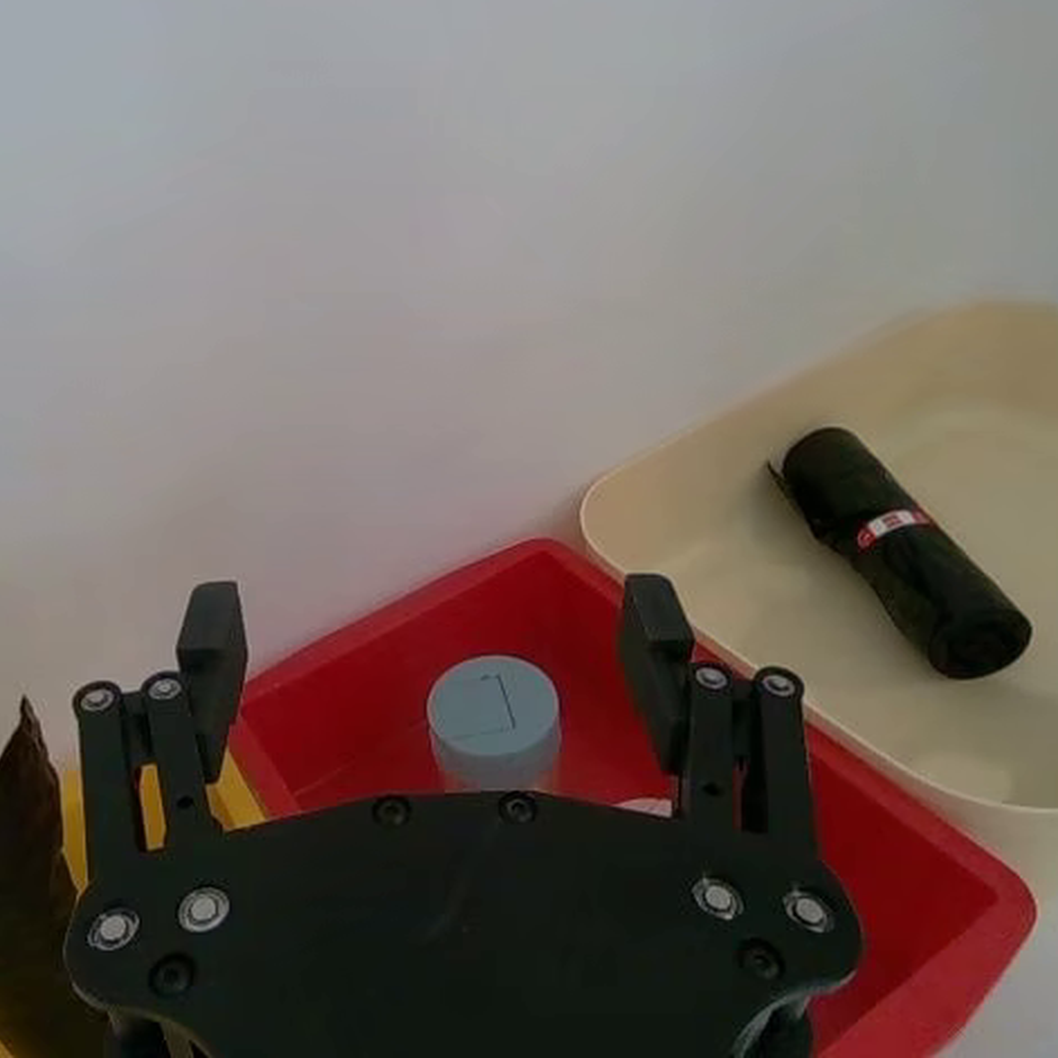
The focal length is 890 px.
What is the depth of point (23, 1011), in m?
0.266
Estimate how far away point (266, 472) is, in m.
0.361
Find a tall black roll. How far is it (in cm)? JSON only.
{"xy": [940, 598], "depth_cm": 40.9}
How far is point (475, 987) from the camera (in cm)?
9.2
